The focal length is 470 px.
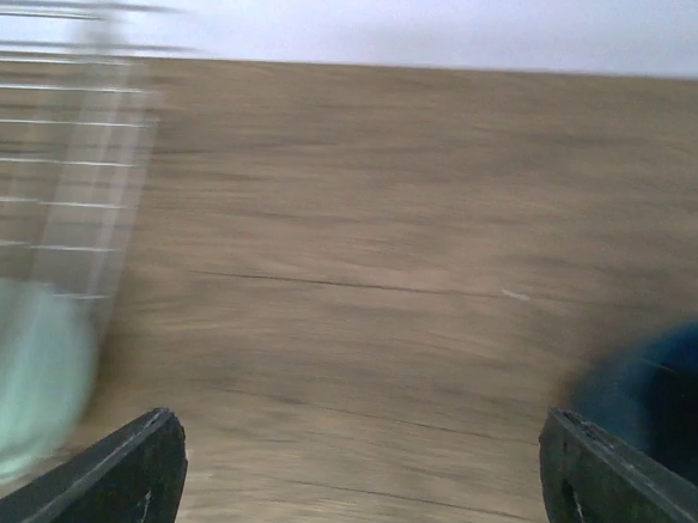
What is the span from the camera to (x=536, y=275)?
0.287 metres

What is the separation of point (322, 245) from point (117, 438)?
0.232 m

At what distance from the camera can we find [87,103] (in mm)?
353

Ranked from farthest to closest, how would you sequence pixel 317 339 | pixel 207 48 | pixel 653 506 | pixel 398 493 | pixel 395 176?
pixel 207 48, pixel 395 176, pixel 317 339, pixel 398 493, pixel 653 506

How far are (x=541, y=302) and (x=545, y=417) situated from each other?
67 millimetres

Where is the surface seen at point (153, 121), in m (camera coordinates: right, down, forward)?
(-0.144, -0.103, 0.346)

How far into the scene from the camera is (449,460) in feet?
0.849

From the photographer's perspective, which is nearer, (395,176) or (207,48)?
(395,176)

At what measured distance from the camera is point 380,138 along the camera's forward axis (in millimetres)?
327

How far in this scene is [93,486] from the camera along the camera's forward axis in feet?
0.218

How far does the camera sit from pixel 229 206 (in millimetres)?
321

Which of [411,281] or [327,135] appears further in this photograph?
[327,135]

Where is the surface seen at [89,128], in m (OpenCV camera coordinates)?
(-0.192, -0.098, 0.347)

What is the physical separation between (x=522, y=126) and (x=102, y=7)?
11.88 inches

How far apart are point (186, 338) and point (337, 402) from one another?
104 mm

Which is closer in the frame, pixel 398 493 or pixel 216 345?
pixel 398 493

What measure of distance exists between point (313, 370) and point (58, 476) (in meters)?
0.220

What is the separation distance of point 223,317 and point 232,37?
8.16 inches

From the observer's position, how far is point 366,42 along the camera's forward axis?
335mm

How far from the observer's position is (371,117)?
1.091 feet

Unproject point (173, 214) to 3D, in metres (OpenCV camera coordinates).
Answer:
(-0.121, -0.032, 0.322)

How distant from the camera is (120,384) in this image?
289 mm

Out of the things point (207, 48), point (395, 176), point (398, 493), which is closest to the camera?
point (398, 493)
